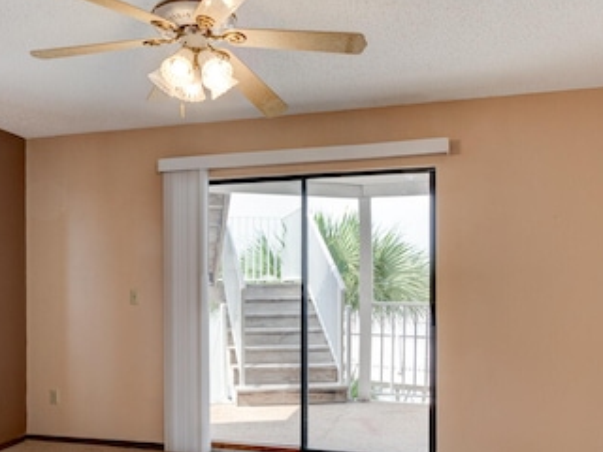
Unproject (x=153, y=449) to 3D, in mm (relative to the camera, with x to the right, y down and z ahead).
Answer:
(-1076, 1622, 4188)

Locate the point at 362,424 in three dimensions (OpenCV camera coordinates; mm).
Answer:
(467, 1548, 4590)

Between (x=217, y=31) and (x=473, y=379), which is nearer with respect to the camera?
(x=217, y=31)

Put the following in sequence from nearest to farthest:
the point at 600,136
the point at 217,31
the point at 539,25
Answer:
the point at 217,31, the point at 539,25, the point at 600,136

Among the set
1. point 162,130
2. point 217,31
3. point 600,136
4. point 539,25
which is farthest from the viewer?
point 162,130

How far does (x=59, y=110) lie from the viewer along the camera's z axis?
12.9ft

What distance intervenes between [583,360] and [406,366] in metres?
1.46

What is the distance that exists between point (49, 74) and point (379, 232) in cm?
244

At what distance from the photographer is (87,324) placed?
14.4 feet

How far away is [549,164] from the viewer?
3.76 m

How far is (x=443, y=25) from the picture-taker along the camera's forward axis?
280 centimetres

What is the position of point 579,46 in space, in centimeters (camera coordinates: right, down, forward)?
(135, -87, 308)

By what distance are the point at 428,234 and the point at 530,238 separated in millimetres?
610

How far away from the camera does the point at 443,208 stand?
388cm

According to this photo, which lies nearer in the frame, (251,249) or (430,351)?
(430,351)

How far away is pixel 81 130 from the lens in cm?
447

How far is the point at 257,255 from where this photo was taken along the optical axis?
485 cm

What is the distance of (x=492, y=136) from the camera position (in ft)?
12.6

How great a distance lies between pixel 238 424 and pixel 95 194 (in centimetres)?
218

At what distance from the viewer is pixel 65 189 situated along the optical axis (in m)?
4.53

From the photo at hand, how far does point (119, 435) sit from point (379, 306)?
86.2 inches

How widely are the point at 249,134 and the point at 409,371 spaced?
2241 mm

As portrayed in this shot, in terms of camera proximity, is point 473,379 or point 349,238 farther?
point 349,238
